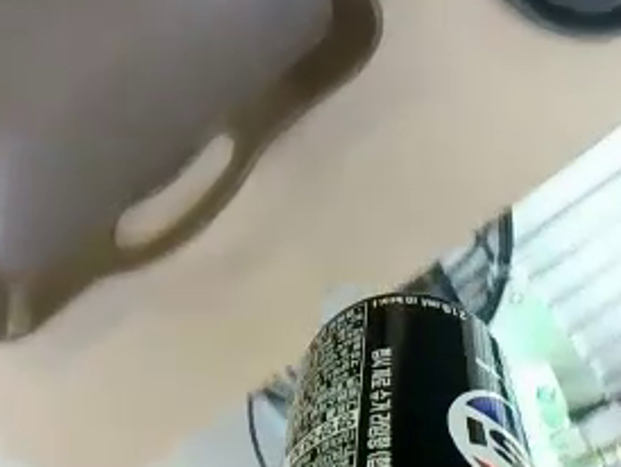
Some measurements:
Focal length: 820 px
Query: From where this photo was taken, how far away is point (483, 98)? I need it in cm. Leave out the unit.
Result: 40.6
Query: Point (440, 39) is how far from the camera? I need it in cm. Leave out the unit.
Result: 39.5
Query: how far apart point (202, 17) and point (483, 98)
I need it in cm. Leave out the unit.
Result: 14.6
